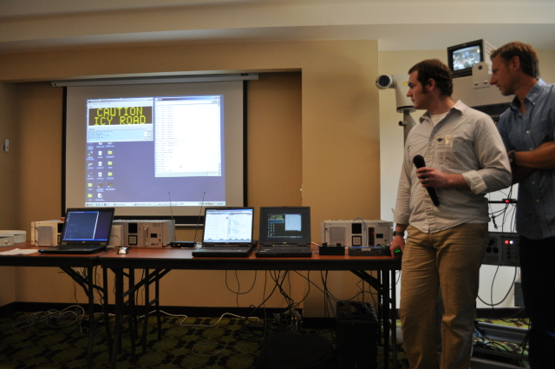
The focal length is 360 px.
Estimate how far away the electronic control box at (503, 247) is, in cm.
256.4
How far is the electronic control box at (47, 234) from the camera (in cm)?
308.8
